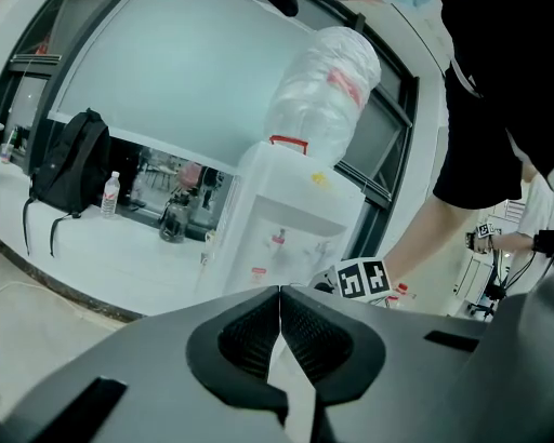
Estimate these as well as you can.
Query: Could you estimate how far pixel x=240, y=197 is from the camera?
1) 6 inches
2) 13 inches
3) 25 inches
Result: 2) 13 inches
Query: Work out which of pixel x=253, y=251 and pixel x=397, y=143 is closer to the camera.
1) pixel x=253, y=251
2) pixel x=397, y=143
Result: 1) pixel x=253, y=251
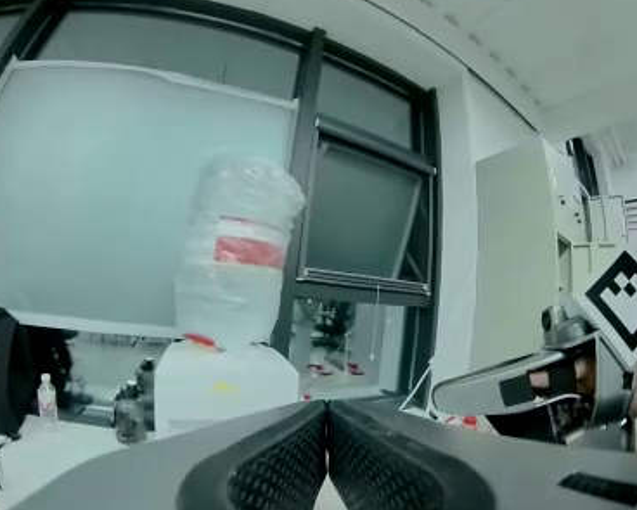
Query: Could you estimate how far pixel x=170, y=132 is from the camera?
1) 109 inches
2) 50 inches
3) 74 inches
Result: 2) 50 inches
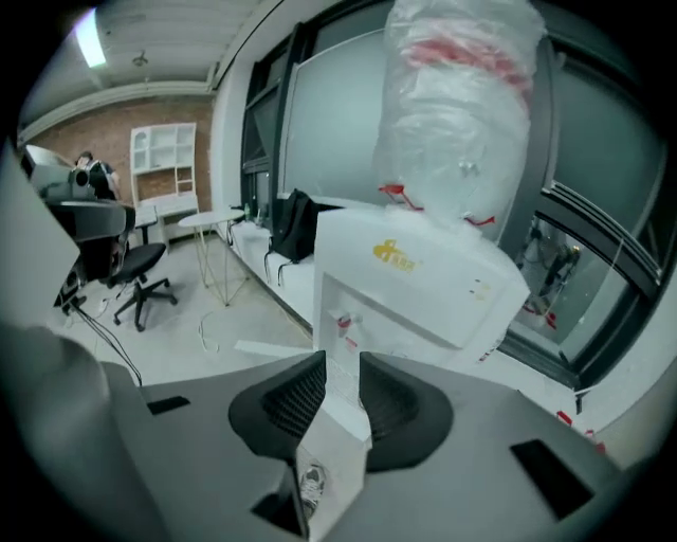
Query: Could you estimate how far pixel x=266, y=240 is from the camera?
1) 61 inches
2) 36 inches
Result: 1) 61 inches
